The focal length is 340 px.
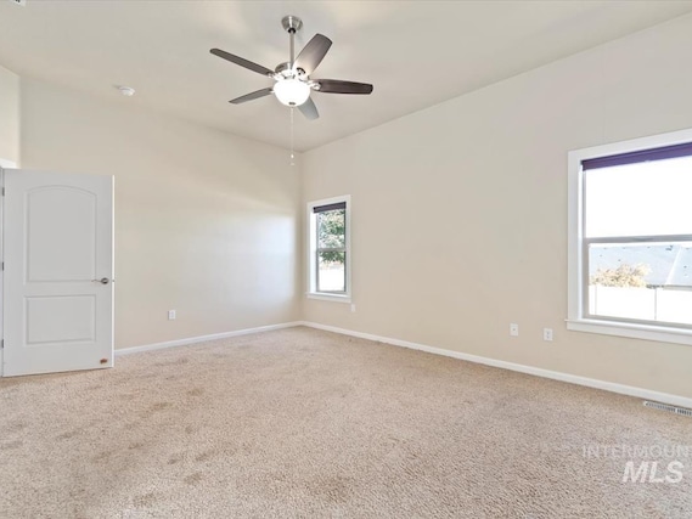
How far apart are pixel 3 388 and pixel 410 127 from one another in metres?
4.89

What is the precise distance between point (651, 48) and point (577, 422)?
2.93m

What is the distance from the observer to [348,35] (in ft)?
8.95

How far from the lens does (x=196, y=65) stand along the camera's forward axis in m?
3.12

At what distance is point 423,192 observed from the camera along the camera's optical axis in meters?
4.19

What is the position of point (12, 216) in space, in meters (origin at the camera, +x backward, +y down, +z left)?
(-3.25, -0.41, 3.21)

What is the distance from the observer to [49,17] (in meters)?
2.52

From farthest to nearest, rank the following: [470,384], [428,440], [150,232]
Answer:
1. [150,232]
2. [470,384]
3. [428,440]

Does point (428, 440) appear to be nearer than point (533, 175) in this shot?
Yes

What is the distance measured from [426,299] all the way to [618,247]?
6.29ft

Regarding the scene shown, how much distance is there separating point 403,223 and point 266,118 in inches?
86.3

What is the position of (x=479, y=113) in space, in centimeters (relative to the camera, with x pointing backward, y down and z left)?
(-368, -157, -143)

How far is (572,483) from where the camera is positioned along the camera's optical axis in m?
1.74

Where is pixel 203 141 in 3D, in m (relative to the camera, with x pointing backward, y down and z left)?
(-4.61, -1.60, 1.93)

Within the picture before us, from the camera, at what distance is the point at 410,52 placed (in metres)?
2.97

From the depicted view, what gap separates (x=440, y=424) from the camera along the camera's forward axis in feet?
7.65

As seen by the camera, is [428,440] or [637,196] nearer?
[428,440]

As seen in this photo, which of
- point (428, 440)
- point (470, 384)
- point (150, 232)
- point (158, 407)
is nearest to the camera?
point (428, 440)

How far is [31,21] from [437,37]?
10.3 feet

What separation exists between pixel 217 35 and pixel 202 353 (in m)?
3.27

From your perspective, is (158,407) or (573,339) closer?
(158,407)

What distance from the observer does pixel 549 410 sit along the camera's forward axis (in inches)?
101

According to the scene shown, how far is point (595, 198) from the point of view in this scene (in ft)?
10.1
